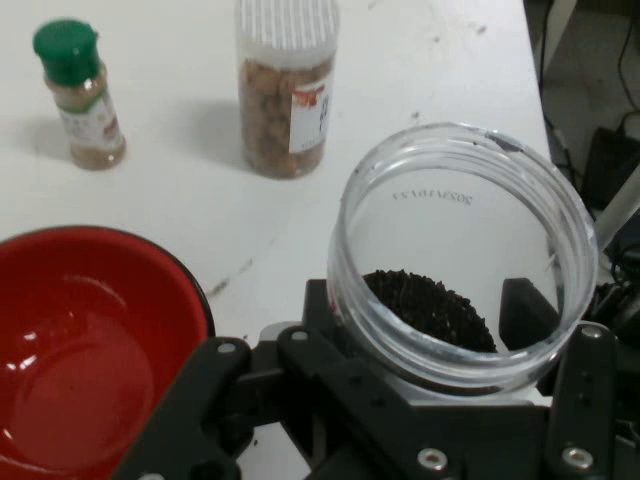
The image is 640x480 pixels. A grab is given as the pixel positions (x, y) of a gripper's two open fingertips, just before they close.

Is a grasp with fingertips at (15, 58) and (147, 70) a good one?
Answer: Yes

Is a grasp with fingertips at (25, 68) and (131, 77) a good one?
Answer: Yes

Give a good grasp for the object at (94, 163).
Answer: [[26, 88], [125, 66]]

